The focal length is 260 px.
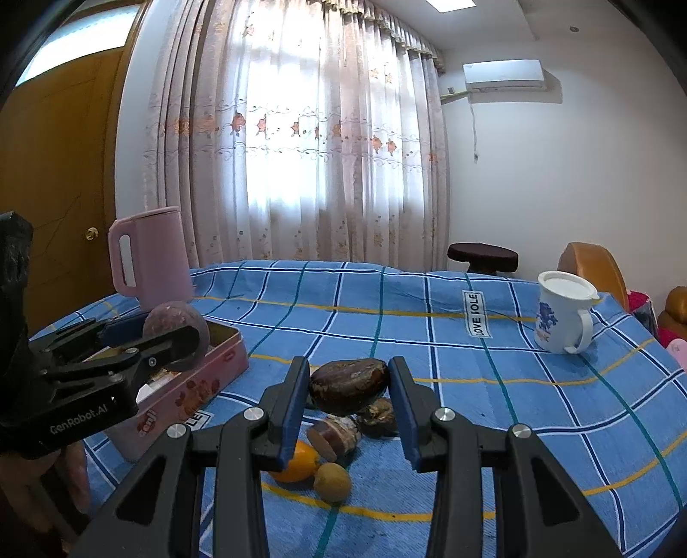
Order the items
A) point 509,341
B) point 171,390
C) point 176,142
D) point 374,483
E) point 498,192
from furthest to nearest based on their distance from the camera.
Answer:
point 498,192
point 176,142
point 509,341
point 171,390
point 374,483

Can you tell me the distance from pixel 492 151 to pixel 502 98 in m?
0.588

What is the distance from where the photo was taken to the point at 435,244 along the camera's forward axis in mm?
2304

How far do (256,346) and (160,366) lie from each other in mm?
231

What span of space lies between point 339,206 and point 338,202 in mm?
26

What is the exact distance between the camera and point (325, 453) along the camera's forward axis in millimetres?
166

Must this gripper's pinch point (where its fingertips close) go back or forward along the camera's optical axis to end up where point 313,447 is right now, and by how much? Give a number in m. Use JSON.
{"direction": "forward", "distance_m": 0.043}

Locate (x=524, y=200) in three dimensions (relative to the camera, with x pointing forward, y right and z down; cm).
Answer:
(183.7, 157.2, -84.2)

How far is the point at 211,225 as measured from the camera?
1032 millimetres

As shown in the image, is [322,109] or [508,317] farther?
[322,109]

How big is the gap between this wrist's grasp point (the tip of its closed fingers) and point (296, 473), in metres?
0.092

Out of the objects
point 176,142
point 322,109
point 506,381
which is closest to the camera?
point 506,381

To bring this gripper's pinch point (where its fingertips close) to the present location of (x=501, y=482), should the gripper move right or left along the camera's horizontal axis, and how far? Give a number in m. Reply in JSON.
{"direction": "right", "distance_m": 0.044}

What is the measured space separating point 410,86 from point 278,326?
90.51 inches

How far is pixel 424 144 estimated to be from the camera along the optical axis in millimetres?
1907

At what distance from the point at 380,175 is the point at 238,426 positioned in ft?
6.088

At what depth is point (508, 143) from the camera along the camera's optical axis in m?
1.753

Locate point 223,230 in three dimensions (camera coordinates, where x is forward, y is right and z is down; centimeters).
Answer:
(108.8, -56.4, -29.9)

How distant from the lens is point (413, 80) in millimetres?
1666

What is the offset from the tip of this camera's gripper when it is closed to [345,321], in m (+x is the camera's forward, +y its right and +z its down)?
(0.279, -0.002, 0.003)

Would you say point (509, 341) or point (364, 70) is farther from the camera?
point (364, 70)

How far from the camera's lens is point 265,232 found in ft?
4.123

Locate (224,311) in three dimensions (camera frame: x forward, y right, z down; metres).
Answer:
(0.452, -0.227, 0.029)

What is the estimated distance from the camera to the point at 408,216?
2037 millimetres

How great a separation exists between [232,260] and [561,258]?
201.5 centimetres

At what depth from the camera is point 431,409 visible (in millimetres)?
77

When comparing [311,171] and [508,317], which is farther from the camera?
[311,171]
